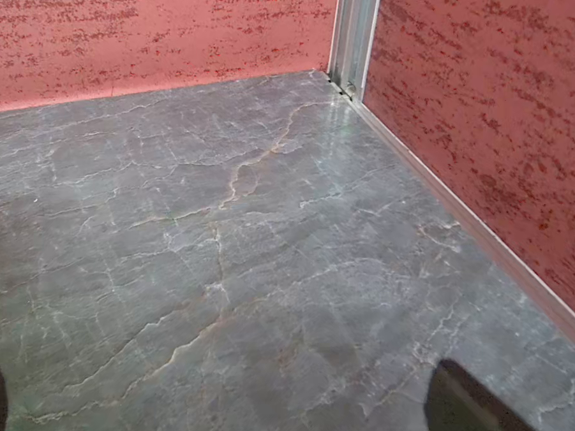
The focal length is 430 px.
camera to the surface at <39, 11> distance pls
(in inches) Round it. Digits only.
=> 14
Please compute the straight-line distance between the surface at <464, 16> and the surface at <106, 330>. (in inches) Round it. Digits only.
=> 14
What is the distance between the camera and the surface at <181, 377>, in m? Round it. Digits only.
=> 0.22
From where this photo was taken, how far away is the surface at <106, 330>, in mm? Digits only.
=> 234
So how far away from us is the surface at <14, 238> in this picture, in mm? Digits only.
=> 268
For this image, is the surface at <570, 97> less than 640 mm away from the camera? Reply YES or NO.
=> YES.
